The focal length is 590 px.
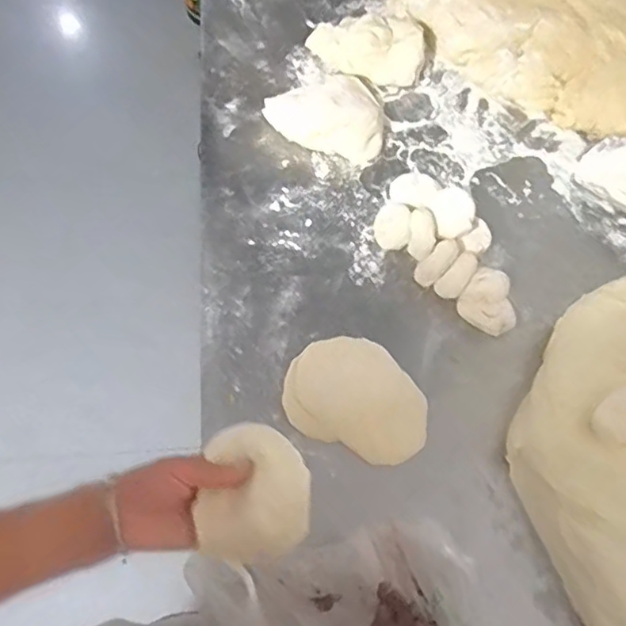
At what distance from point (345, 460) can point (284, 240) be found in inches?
11.65

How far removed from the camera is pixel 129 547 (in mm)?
458

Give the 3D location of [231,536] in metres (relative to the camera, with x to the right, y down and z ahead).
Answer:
(-0.064, 0.175, 0.466)

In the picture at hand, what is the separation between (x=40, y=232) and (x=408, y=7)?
5.455ft

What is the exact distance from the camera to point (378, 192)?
81.7 cm

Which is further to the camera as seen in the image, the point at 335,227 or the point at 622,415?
the point at 335,227

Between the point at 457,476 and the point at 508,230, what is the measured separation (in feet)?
1.108

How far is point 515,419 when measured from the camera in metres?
0.664

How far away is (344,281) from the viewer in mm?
732

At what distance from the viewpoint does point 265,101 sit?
87.1 cm

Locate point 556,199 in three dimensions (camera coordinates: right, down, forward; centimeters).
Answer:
(33.9, -15.8, 82.7)

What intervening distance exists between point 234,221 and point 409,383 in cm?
30.6

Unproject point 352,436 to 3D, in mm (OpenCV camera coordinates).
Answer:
(44, 139, 672)

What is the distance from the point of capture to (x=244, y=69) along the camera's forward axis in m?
0.909

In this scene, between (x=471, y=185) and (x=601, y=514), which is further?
(x=471, y=185)

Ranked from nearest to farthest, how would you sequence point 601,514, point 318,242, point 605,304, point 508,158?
point 601,514 → point 605,304 → point 318,242 → point 508,158

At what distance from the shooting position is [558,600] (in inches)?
23.63

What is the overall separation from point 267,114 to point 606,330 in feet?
1.774

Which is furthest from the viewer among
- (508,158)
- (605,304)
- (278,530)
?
(508,158)

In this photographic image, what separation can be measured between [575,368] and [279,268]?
1.190ft

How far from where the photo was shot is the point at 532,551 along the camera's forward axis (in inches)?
24.25

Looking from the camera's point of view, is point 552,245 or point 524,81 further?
point 524,81

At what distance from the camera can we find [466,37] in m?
0.914
